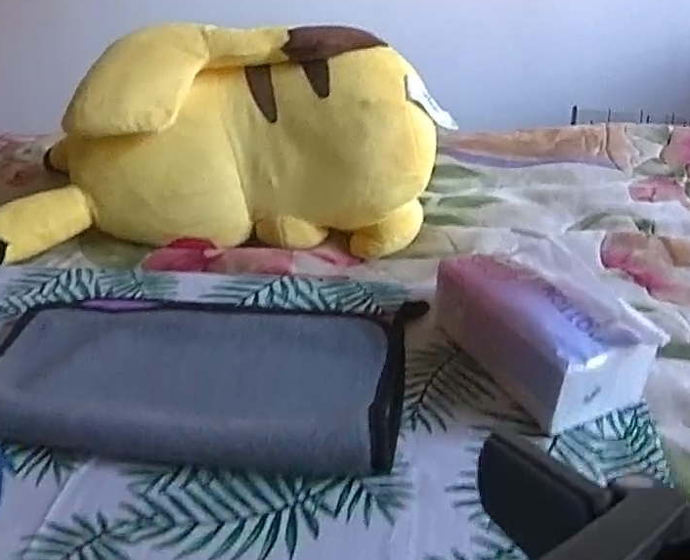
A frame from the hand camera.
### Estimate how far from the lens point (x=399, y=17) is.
1.561m

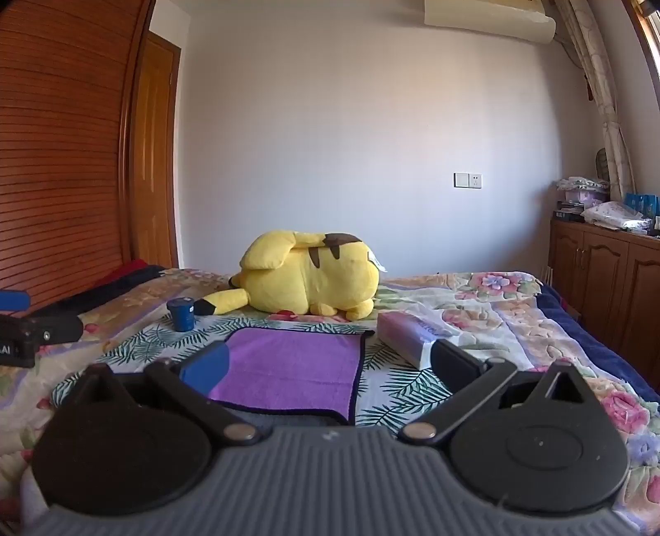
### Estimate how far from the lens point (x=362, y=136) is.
1.618m

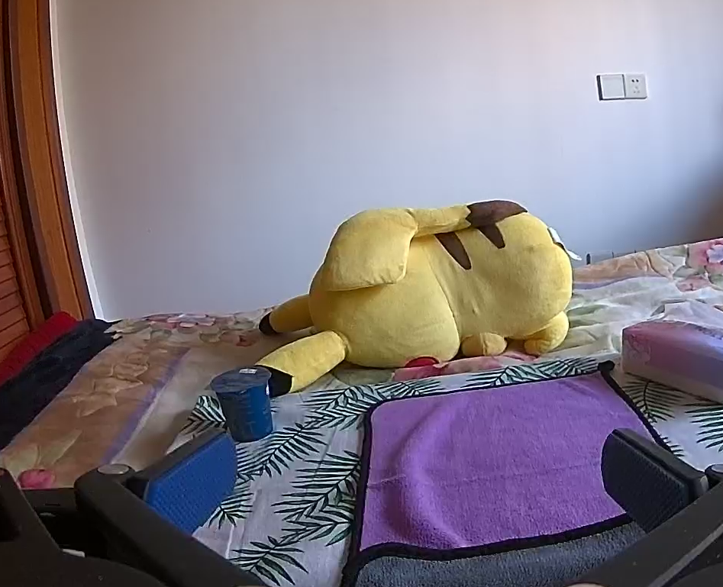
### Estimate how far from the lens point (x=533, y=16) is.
1.561m

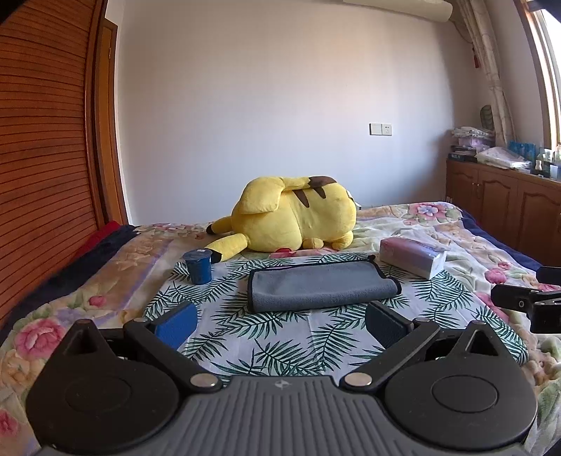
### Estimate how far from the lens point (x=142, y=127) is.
1.533m

